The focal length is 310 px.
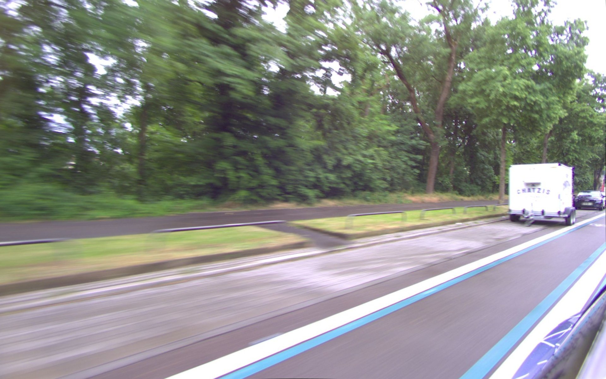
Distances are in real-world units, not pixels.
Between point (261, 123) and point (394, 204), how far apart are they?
896 centimetres

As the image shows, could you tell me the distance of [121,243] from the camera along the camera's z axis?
243 inches

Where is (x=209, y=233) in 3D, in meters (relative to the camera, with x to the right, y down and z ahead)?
(-2.17, 1.10, 7.57)

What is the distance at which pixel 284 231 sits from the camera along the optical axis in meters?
8.24

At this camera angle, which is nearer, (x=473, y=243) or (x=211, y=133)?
(x=473, y=243)

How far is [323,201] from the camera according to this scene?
16390 mm

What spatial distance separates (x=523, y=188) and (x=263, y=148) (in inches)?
447

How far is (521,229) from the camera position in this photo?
11.5 m

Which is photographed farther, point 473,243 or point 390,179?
point 390,179

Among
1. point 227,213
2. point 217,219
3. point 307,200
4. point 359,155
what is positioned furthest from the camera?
point 359,155

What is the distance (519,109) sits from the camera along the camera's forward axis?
20634 mm

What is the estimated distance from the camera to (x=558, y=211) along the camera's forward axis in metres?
12.7

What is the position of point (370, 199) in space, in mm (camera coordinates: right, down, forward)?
(4261, 787, 18656)

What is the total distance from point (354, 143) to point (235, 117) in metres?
7.01

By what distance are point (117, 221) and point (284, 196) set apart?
7.59 metres

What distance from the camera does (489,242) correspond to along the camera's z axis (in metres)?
8.73

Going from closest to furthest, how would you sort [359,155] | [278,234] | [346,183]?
1. [278,234]
2. [359,155]
3. [346,183]

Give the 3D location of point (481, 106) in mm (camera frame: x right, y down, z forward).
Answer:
(11613, -4832, 19951)

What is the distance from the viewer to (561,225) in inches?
502

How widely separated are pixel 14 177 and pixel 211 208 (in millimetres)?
9757

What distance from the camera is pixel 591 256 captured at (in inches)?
276

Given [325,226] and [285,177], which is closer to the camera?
[325,226]

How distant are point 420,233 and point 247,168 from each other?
7190 mm
